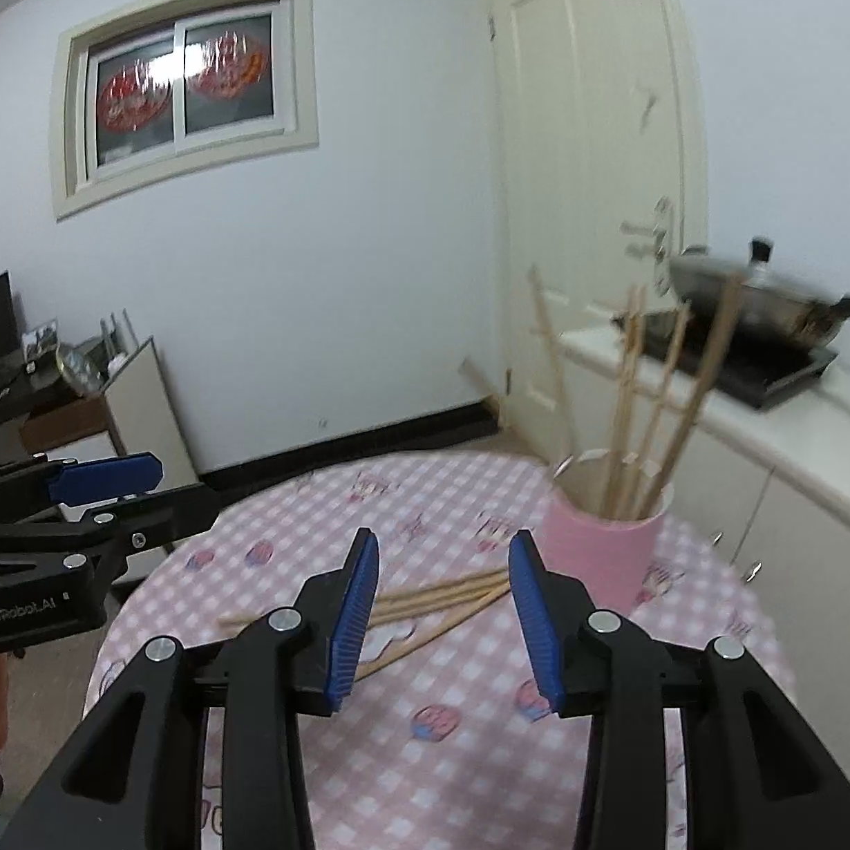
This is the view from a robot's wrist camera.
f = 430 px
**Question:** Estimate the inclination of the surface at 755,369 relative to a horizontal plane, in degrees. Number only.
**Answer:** 4

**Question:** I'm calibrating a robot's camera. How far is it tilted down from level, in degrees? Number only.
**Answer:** 29

